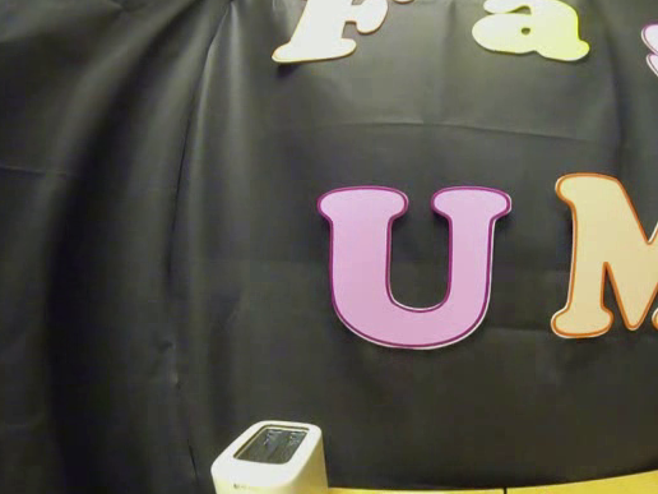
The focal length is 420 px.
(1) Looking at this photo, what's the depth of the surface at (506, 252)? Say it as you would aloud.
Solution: sixty centimetres
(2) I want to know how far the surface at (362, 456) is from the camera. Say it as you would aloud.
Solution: sixty-four centimetres
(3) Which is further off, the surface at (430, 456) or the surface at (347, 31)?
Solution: the surface at (347, 31)
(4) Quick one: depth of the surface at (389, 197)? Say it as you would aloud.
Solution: sixty-six centimetres
